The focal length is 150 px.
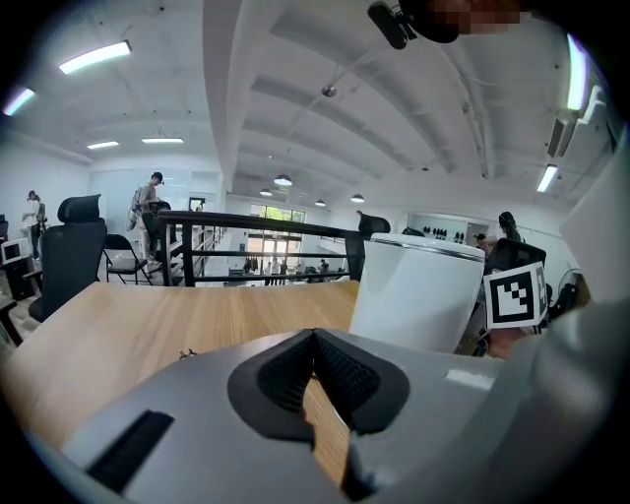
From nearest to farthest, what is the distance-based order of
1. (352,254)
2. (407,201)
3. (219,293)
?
(219,293)
(352,254)
(407,201)

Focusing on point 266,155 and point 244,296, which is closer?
point 244,296

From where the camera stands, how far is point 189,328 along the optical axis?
10.93 inches

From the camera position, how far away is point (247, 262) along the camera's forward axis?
22.628 ft

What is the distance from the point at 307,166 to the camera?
5.254 m

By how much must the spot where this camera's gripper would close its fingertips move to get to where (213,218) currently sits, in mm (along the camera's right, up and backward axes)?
(-575, 242, -618)

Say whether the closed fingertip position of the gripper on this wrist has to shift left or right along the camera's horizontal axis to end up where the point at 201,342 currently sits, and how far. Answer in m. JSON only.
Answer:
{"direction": "left", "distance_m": 0.262}

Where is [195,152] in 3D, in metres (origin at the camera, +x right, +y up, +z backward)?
(-3.567, 2.990, -3.229)

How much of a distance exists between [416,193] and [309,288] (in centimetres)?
571.8

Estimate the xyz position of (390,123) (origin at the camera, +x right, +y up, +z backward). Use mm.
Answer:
(1769, 2996, -2596)

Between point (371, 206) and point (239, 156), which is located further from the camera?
point (371, 206)

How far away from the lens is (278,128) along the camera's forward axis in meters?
3.422

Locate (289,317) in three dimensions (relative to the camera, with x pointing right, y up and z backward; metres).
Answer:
(-0.075, -0.202, -0.429)

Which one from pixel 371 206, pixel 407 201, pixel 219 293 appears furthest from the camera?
pixel 371 206

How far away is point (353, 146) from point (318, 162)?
1.624 m

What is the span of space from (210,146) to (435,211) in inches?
289.57

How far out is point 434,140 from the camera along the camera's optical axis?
2.533m

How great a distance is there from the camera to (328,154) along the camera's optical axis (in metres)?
4.341

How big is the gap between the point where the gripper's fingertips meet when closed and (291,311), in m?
0.388

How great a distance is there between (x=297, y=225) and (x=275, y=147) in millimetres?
4744

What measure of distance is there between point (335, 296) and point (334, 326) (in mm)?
197

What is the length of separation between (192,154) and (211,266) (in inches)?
149.46

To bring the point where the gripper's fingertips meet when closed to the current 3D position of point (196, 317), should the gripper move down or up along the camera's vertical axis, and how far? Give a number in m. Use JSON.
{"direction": "down", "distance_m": 0.125}

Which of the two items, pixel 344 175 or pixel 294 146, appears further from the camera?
pixel 344 175

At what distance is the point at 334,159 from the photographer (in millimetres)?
4776

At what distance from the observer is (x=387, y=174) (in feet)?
16.913

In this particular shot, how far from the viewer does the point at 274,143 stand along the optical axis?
4019 millimetres
